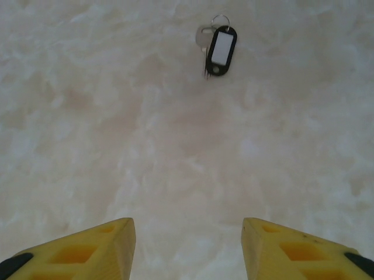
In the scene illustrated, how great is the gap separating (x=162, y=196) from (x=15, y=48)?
9.39 inches

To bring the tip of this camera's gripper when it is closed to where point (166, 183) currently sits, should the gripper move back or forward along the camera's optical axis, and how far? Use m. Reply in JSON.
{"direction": "forward", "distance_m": 0.121}

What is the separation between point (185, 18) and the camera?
0.746ft

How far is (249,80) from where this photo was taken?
0.211m

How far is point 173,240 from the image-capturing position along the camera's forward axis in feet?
0.685

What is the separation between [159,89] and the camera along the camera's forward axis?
22.5 cm

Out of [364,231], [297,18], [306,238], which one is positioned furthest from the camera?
[297,18]

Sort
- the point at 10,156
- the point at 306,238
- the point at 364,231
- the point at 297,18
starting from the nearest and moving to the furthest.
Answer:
the point at 306,238
the point at 364,231
the point at 297,18
the point at 10,156

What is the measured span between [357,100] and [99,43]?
252 millimetres

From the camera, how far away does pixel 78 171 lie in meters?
0.231

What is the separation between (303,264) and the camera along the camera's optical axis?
0.193 feet

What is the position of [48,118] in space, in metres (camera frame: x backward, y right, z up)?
(-0.243, -0.148, 0.025)

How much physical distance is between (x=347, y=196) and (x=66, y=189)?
258 mm

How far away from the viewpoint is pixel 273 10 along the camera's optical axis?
0.213 m

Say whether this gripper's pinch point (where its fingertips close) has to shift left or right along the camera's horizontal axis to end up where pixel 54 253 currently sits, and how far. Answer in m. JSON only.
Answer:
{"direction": "left", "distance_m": 0.039}

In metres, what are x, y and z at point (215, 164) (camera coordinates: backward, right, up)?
(-0.209, 0.026, -0.020)

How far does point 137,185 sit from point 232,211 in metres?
0.091

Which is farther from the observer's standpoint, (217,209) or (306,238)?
(217,209)

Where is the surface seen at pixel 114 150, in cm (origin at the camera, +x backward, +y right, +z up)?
(-22.7, -7.2, -0.8)

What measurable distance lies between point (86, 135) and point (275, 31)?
0.209 metres

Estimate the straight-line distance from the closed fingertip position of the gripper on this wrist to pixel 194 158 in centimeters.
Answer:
12.1

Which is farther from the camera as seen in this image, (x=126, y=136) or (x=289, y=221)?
(x=126, y=136)

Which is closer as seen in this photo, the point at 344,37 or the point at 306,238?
the point at 306,238

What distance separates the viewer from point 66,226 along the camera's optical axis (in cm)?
22.8

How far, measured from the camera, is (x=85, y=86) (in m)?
0.239

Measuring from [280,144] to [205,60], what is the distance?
0.342ft

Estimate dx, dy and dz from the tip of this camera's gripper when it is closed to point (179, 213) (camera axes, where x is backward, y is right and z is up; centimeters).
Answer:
(-11.7, -0.8, -3.0)
